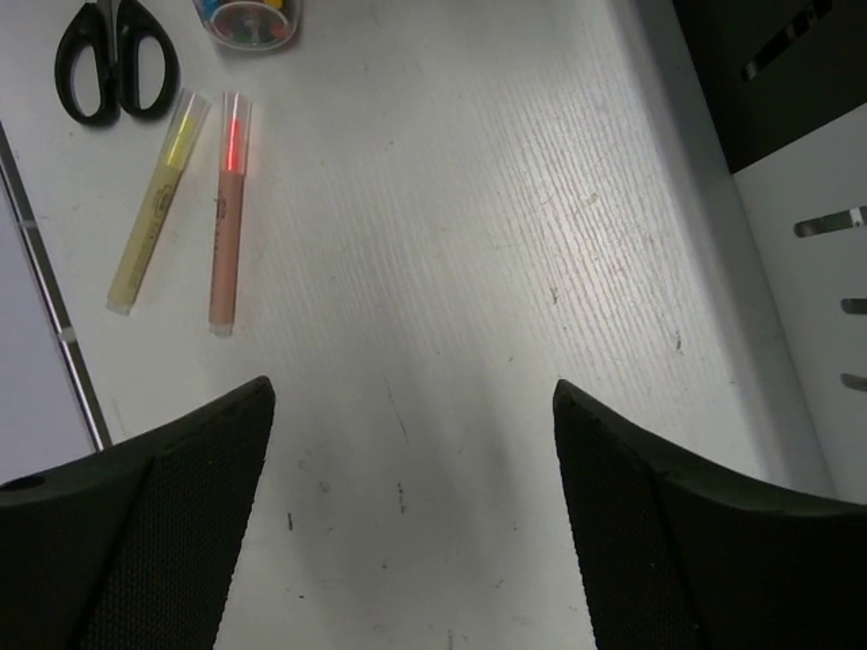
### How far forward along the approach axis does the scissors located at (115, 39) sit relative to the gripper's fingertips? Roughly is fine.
0.20 meters.

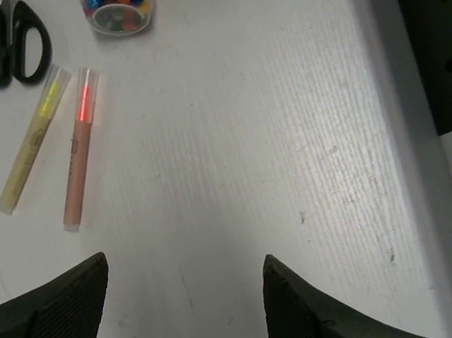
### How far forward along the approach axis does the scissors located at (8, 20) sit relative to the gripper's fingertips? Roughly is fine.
0.22 meters.

